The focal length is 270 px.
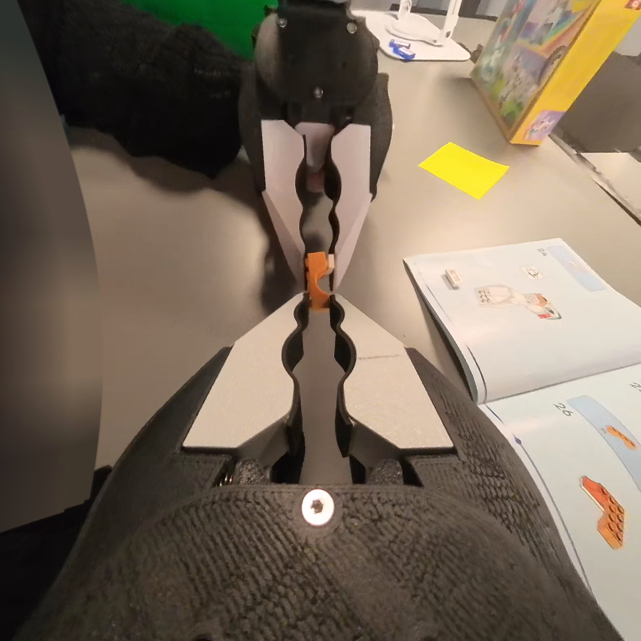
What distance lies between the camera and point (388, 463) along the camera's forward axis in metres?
0.060

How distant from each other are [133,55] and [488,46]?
0.477m

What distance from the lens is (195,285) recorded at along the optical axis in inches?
7.89

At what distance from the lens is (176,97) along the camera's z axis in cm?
22.7

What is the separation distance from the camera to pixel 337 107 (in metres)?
0.162

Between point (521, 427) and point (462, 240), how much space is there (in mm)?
166

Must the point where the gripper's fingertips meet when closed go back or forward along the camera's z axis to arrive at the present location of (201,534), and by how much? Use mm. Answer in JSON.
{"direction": "back", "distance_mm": 107}

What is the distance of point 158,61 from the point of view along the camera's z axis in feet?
0.722

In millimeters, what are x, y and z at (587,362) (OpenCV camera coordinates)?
(193, 30, 194)

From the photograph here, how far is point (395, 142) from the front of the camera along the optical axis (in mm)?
325

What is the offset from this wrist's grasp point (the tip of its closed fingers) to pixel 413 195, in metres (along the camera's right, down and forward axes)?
(0.096, -0.115, 0.125)

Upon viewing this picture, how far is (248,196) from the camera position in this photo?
0.254 metres

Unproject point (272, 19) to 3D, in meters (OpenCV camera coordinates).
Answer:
(-0.027, -0.170, 0.152)

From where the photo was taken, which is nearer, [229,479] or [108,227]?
[229,479]

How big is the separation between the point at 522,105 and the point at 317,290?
1.279 ft

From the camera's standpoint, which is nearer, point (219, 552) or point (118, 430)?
point (219, 552)

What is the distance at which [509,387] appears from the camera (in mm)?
179

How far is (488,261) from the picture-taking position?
0.787 feet

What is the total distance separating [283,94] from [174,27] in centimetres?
16.6

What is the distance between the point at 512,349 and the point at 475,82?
47.5 cm

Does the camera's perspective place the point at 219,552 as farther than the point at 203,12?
No

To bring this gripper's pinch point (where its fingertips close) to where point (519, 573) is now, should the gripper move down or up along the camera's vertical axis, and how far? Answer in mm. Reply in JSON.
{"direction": "down", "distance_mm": 53}

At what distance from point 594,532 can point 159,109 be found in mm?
415

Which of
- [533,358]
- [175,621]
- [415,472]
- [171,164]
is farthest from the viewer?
[171,164]

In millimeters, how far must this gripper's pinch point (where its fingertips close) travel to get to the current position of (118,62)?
278

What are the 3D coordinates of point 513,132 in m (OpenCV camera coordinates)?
(0.245, -0.239, 0.342)

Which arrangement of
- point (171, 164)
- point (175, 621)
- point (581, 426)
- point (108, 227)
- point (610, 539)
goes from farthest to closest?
point (171, 164) → point (108, 227) → point (581, 426) → point (610, 539) → point (175, 621)
